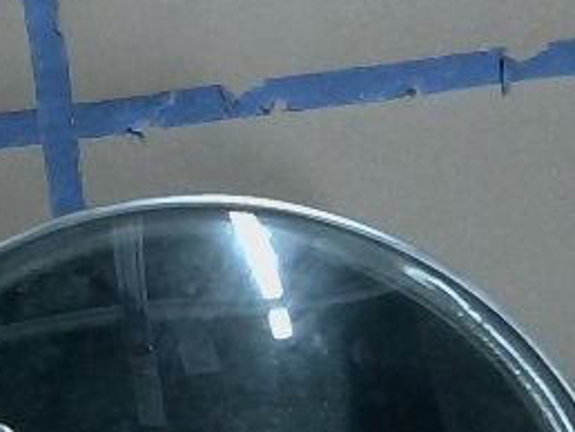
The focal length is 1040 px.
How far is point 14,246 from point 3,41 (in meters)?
0.094

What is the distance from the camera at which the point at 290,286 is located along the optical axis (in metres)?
0.218

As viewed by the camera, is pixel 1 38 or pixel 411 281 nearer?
pixel 411 281

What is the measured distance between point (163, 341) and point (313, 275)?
3.4 centimetres

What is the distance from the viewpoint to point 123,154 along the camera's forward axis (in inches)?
11.32

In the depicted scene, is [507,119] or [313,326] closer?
[313,326]

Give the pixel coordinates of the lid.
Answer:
(348, 410)

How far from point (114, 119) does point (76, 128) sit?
0.011m

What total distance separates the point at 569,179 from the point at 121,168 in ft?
0.413

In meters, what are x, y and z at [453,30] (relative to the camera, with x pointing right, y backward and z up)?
(0.046, -0.299, 0.052)

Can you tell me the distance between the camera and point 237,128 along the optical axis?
0.291 meters

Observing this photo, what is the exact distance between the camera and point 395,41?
0.297 meters

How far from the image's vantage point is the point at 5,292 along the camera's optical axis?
0.212 metres

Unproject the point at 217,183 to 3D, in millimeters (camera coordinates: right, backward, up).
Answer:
(-20, -291, 9)

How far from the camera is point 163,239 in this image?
214 mm

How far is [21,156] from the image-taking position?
284mm

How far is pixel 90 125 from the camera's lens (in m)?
0.286
